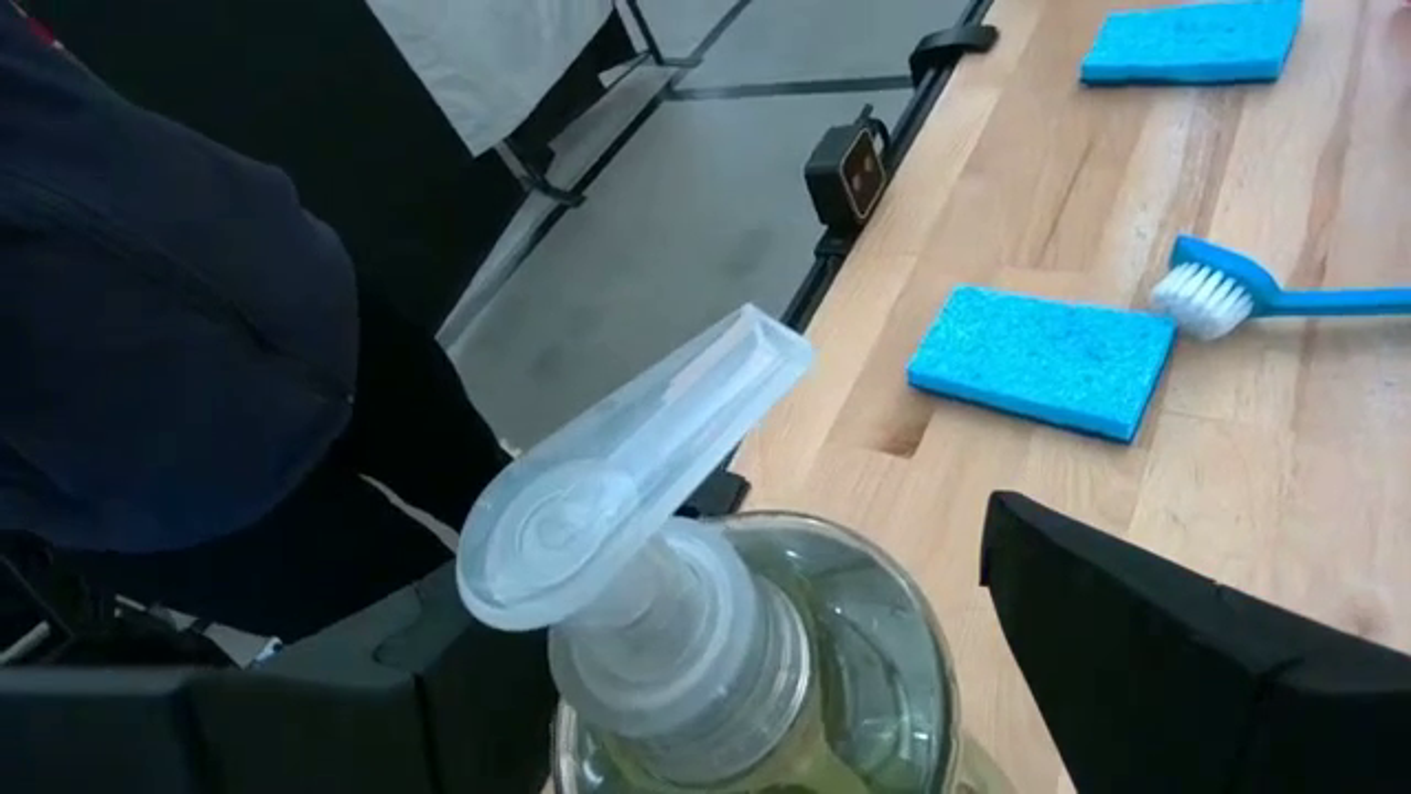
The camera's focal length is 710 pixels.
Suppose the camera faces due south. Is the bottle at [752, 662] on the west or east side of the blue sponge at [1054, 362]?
East
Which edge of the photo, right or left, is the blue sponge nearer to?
Right
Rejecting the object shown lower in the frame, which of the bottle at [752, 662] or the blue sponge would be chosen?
The blue sponge
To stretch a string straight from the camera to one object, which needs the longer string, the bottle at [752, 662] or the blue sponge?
The blue sponge
